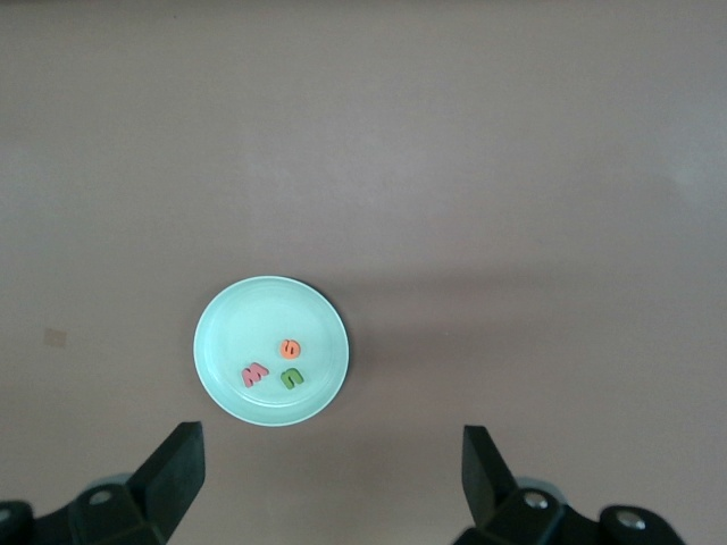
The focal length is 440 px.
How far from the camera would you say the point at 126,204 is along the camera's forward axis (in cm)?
56.6

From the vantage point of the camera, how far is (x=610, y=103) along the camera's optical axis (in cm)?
54.0

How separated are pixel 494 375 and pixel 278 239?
0.336 metres

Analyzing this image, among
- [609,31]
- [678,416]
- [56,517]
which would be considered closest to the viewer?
[56,517]

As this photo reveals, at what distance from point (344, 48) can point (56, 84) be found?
36.7 centimetres

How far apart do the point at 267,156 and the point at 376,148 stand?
138 millimetres

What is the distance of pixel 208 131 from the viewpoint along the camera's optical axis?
0.553 metres

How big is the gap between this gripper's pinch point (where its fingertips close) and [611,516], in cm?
9.4

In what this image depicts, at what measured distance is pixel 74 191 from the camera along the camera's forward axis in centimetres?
56.5

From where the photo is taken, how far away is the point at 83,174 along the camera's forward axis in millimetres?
562

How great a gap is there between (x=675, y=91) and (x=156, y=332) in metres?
0.730

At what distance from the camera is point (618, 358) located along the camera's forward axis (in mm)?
578

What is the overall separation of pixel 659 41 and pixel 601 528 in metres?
0.629

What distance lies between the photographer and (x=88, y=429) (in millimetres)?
605

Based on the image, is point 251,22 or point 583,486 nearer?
point 251,22

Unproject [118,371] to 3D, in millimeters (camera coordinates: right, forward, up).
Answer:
(-338, 595, -133)

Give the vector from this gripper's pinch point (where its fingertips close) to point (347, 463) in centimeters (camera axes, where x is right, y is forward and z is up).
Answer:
(-1.6, 43.9, -20.1)

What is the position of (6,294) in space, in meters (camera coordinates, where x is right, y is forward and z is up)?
(-0.483, 0.583, -0.027)

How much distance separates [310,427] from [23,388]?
1.311 feet

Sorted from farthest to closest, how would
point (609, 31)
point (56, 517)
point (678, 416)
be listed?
point (678, 416) → point (609, 31) → point (56, 517)

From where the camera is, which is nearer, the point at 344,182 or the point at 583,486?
the point at 344,182

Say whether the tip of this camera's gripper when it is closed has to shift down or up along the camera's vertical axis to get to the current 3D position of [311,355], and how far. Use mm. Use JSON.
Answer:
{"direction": "down", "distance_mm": 48}

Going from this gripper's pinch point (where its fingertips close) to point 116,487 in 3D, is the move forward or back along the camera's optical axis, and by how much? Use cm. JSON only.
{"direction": "back", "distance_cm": 5.4}

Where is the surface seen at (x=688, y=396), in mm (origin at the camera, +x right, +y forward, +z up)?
(431, 581, -164)

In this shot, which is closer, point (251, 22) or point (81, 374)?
point (251, 22)

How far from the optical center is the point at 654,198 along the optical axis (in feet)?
1.813

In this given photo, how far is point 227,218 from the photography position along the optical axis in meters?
0.566
